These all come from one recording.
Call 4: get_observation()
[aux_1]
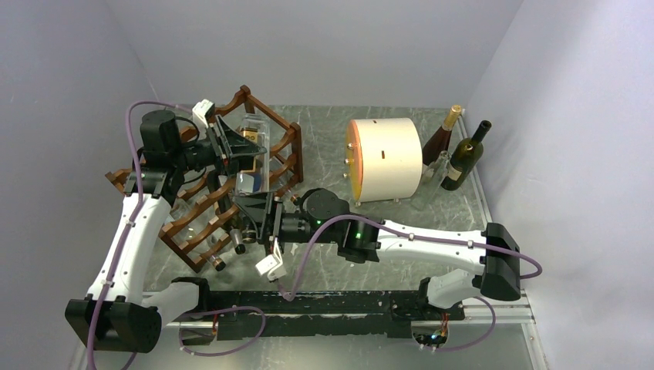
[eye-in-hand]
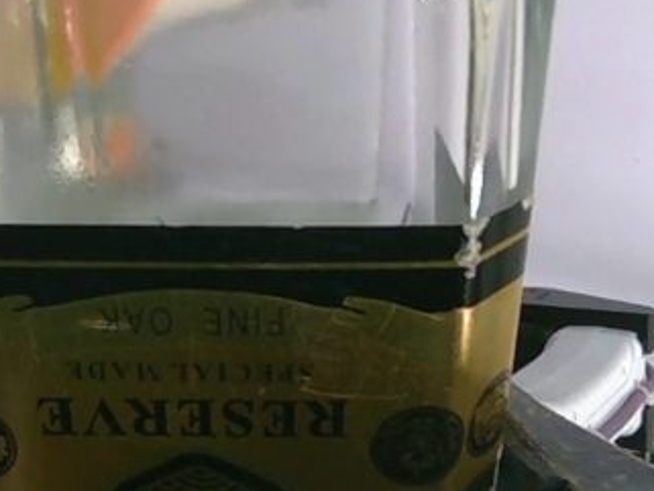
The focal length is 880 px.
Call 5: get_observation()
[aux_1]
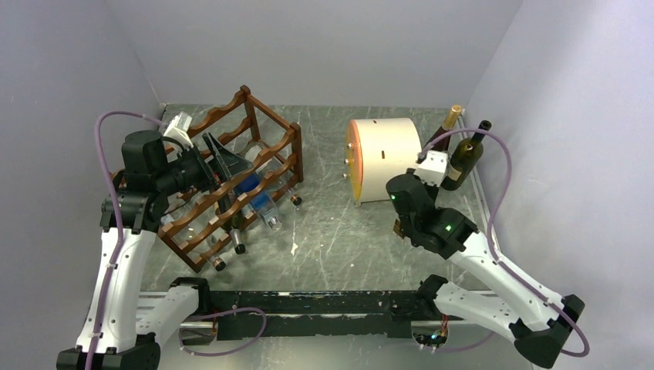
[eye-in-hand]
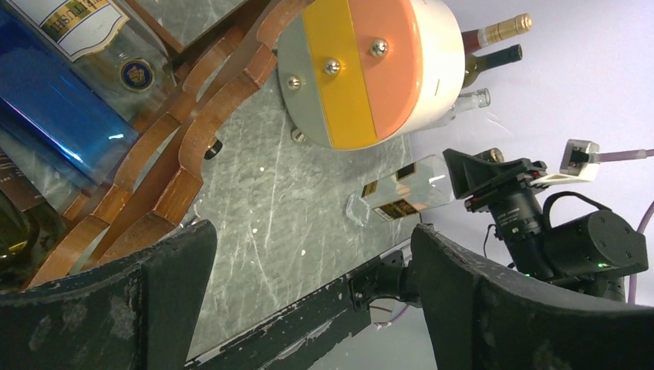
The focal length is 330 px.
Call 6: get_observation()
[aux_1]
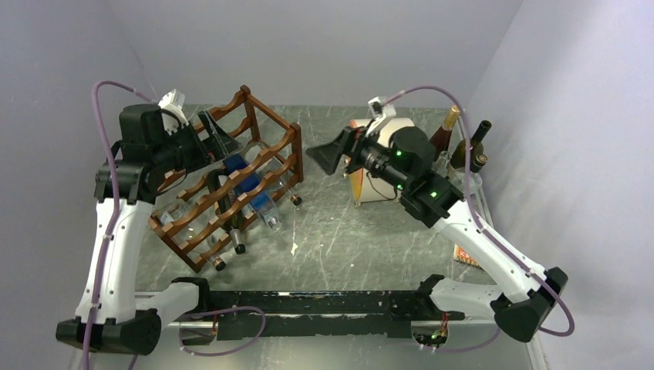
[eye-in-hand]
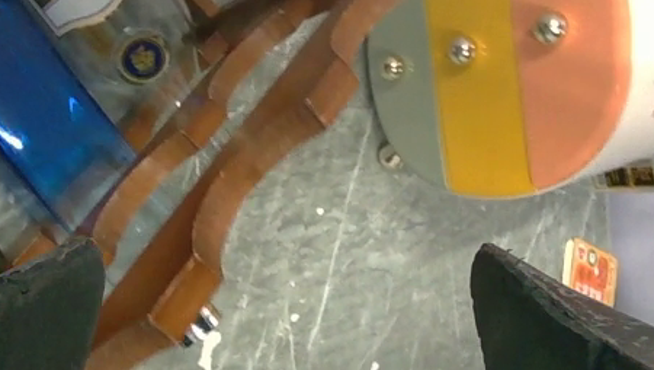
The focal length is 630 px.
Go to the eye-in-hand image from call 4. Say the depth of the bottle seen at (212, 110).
It's about 3.4 inches away.
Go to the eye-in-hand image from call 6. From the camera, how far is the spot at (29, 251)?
About 14.9 inches from the camera.
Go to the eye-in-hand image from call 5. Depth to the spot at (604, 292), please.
14.5 inches or so.
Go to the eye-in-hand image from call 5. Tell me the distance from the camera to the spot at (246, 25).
About 12.3 inches.
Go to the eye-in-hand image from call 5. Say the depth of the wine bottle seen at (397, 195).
The wine bottle seen at (397, 195) sits about 21.3 inches away.
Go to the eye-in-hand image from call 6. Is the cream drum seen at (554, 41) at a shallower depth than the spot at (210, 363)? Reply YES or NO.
YES
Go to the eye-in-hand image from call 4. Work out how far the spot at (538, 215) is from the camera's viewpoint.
It's about 34.2 inches away.
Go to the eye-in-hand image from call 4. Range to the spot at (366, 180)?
3.5 inches.
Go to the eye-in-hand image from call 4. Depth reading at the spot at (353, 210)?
3.6 inches.
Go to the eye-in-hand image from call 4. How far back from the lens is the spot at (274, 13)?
About 3.3 inches from the camera.
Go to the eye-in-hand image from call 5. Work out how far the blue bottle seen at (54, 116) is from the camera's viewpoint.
It's roughly 10.7 inches from the lens.
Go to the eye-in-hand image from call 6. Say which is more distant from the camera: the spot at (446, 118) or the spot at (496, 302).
The spot at (446, 118) is further.
